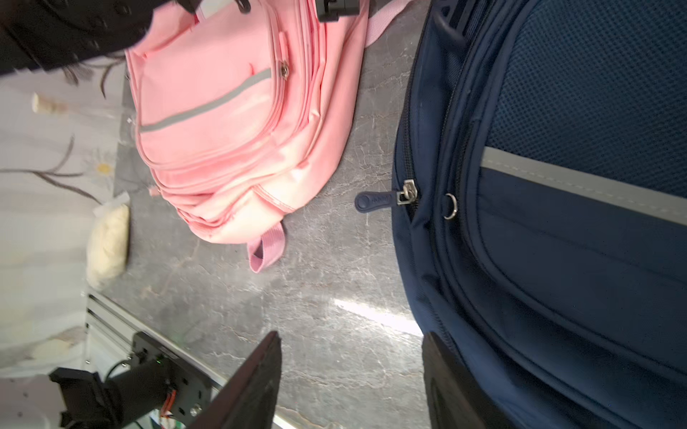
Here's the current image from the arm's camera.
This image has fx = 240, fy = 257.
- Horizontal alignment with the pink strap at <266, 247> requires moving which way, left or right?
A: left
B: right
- A
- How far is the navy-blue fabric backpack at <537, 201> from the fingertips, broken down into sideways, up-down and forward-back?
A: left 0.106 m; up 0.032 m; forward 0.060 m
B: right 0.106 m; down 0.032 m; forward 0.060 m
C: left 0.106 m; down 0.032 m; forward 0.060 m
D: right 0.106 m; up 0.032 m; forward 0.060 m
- D
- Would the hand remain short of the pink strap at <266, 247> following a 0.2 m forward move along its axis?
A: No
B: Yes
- A
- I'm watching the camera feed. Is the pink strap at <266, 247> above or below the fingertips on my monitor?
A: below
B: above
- B
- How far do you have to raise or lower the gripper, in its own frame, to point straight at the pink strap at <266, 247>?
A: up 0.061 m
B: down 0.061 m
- B
